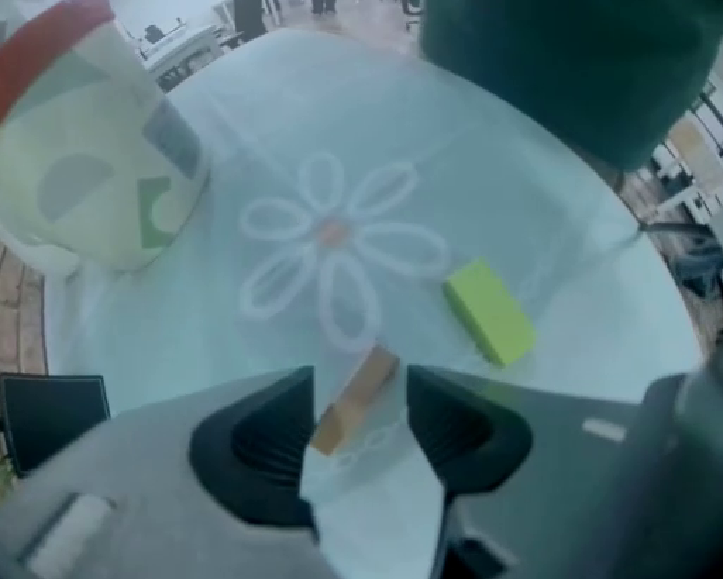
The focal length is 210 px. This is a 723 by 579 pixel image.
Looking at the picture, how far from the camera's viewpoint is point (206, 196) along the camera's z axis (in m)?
0.168

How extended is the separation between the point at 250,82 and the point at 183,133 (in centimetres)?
17.8

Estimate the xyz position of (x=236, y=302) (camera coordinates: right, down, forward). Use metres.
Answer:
(-0.094, 0.011, 0.146)

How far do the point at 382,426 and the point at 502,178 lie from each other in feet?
0.697

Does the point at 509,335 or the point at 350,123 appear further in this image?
the point at 350,123

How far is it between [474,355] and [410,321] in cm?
4.7

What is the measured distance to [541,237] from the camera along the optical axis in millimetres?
139

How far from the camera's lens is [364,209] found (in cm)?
15.2

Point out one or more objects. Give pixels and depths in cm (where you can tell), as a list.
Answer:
- lime green toy block [488, 314]: 11.8 cm
- tan wooden toy block [354, 407]

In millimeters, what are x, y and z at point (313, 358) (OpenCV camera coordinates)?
(-31, 46, 135)

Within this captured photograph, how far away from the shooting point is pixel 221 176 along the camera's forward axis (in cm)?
17.1

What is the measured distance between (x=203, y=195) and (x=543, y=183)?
0.329 metres

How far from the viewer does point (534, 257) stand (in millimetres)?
136

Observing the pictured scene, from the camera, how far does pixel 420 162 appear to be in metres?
0.157

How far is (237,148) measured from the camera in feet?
0.580

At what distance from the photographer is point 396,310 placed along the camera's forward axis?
0.137 meters

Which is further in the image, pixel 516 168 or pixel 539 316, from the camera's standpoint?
pixel 516 168

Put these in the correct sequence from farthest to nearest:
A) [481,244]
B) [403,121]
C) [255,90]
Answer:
[255,90], [403,121], [481,244]
